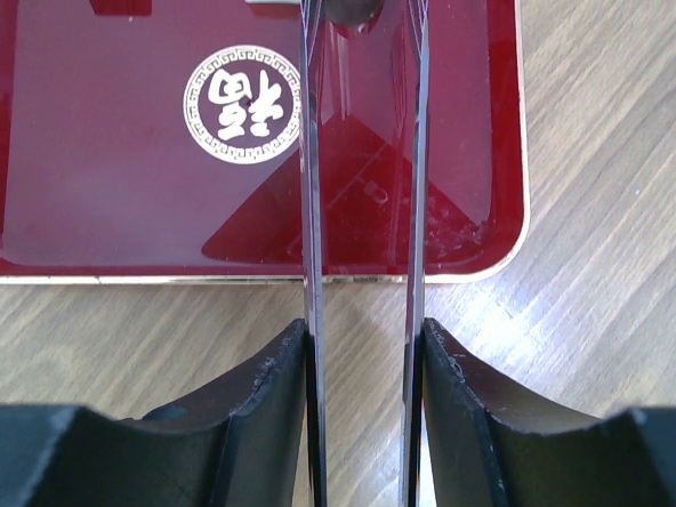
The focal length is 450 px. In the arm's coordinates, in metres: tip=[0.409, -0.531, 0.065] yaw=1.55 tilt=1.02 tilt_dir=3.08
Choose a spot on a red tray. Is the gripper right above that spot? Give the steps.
Red tray: at (151, 114)
Spot straight below the gripper: (356, 331)
Gap right in the image ≈ -0.091 m
Gap up in the image ≈ 0.097 m
Image right, in the arm's axes = (cos(yaw), sin(yaw)) = (cos(1.55), sin(1.55)) = (0.021, 1.000)
Image up, in the arm's axes = (-sin(yaw), cos(yaw)) = (-1.000, 0.021)
Move = gap right × image right + gap up × image up = -0.091 × (0.021, 1.000) + 0.097 × (-1.000, 0.021) = (-0.099, -0.089) m
Target = tip + move = (0.409, -0.531) + (-0.099, -0.089) = (0.310, -0.620) m
Length of the move = √((-0.099)² + (-0.089)²) = 0.133 m
Lined up (within 0.02 m)? 0.133 ≥ 0.02, so no
